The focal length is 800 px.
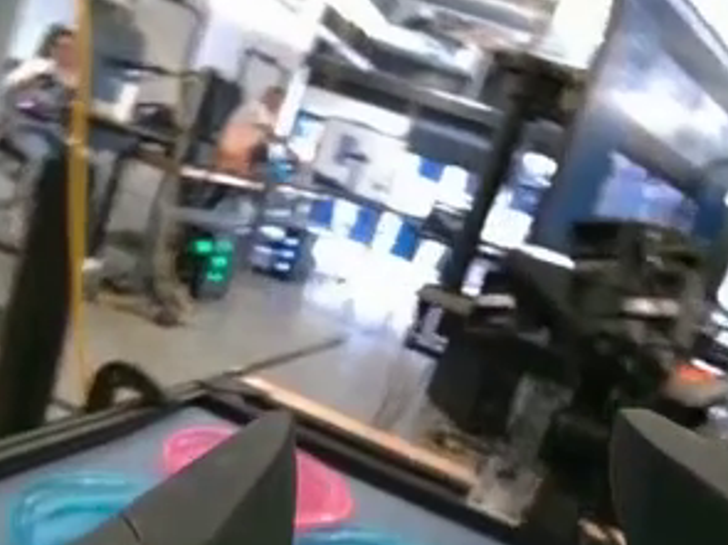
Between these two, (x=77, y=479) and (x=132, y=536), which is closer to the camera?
(x=132, y=536)

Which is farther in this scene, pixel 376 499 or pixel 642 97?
pixel 642 97

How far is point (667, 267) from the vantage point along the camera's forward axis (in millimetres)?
583

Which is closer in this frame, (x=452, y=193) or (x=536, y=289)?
(x=536, y=289)

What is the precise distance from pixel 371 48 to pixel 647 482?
206.21 inches

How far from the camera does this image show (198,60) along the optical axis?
5.108m

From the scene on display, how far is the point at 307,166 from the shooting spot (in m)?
5.169

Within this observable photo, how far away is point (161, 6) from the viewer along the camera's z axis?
16.319ft

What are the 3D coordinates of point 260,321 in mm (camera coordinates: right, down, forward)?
(-610, 296, 4723)

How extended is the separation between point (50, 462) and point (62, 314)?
123.1 cm

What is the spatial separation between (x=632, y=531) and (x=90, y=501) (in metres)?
0.514

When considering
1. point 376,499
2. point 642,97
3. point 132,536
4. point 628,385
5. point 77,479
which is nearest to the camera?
point 132,536

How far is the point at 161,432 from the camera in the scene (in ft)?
2.351

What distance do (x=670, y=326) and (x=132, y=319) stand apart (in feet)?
11.670

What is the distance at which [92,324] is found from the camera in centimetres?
360.2

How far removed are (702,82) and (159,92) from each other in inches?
112.40

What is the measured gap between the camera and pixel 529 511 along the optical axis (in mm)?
754

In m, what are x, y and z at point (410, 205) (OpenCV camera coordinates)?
(0.295, -0.412, 5.052)

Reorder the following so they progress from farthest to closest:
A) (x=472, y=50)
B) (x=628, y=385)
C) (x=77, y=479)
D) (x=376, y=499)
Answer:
(x=472, y=50) > (x=376, y=499) > (x=628, y=385) > (x=77, y=479)

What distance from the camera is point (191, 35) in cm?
505.7

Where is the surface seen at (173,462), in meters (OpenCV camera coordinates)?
(-0.152, 0.153, 0.636)

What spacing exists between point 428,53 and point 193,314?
2.183m

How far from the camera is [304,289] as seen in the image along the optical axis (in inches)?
205.21
